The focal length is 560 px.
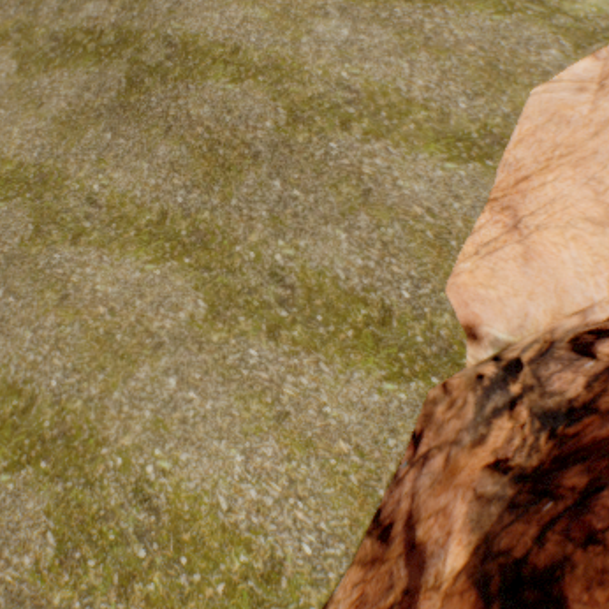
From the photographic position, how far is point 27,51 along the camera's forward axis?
10.4 metres

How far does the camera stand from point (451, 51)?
8.53 metres

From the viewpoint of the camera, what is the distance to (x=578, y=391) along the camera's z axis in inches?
209

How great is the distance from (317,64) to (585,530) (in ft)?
23.2

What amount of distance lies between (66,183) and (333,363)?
205 inches

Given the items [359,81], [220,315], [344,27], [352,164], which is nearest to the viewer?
[220,315]

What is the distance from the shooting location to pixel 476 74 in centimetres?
835

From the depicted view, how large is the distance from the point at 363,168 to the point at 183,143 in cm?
277

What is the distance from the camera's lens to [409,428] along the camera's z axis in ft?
21.7

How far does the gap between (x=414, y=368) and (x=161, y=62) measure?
646 centimetres

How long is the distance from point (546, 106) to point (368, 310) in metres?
3.85

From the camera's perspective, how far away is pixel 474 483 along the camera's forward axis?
5.18 meters

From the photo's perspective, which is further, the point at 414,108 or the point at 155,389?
the point at 414,108

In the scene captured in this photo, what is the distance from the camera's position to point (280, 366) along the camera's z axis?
6.79 meters

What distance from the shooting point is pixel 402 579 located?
16.6 feet

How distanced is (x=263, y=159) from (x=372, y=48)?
264 cm

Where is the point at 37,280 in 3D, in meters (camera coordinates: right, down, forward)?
(-3.79, -0.34, 7.61)

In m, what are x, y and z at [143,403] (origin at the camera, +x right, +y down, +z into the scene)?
(-1.87, 1.10, 6.49)

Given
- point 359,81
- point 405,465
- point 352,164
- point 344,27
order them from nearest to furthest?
point 405,465
point 352,164
point 359,81
point 344,27

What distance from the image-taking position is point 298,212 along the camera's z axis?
7.62m

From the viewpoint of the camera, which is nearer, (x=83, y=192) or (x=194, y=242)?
(x=194, y=242)

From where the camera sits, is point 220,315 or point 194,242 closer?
point 220,315

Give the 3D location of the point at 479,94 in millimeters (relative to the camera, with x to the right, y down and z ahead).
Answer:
(2523, -3105, 8238)
